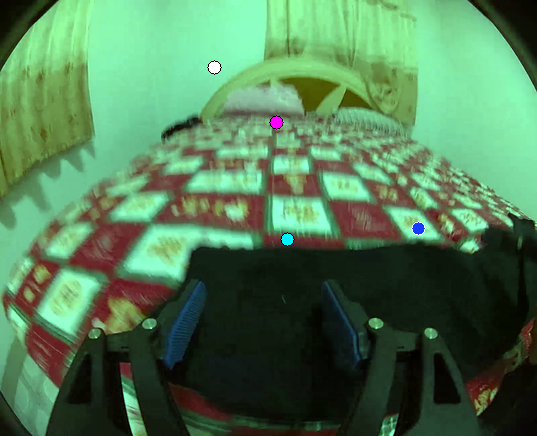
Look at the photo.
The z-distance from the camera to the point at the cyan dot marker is 230 mm.
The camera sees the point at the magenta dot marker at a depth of 1068 mm.
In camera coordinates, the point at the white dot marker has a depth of 1486 mm.
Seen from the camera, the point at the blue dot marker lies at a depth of 246 mm.
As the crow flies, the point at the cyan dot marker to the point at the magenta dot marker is 1048 mm.
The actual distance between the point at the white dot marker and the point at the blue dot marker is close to 2105 mm.
